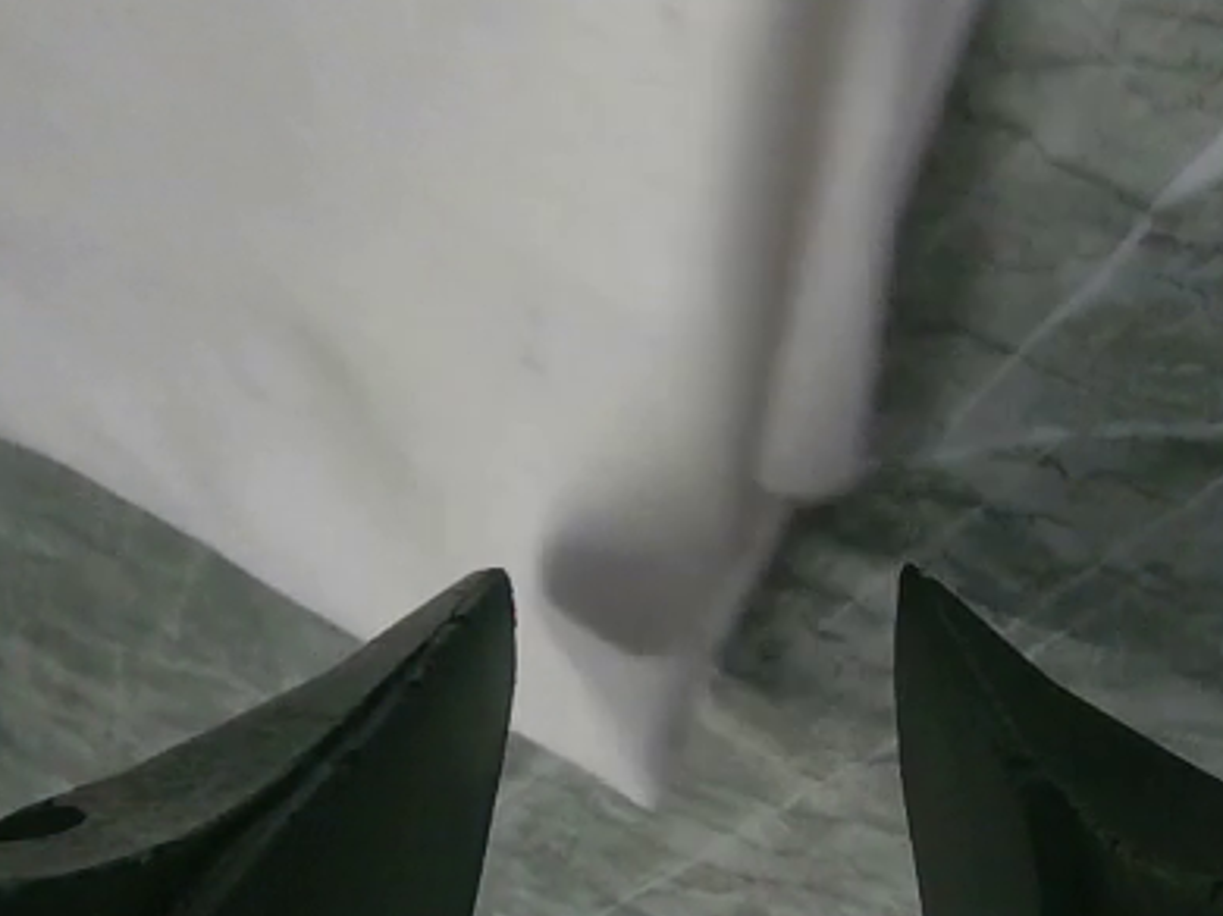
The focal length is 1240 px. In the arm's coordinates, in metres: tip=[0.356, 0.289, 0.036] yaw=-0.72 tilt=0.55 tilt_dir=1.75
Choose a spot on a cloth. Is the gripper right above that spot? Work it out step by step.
Cloth: at (359, 123)
Where the gripper would land: (748, 542)
Error right in the picture ≈ -0.054 m
Error up in the picture ≈ 0.048 m
Picture right, in the arm's axes = (cos(yaw), sin(yaw)) = (cos(-0.72), sin(-0.72)) = (0.752, -0.659)
Picture up, in the arm's axes = (-sin(yaw), cos(yaw)) = (0.659, 0.752)
Move = error right × picture right + error up × picture up = -0.054 × (0.752, -0.659) + 0.048 × (0.659, 0.752) = (-0.009, 0.072) m
New position = tip + move = (0.356, 0.289) + (-0.009, 0.072) = (0.347, 0.361) m
Distance to move = √((-0.009)² + 0.072²) = 0.073 m
Lined up (within 0.02 m)? 0.073 ≥ 0.02, so no
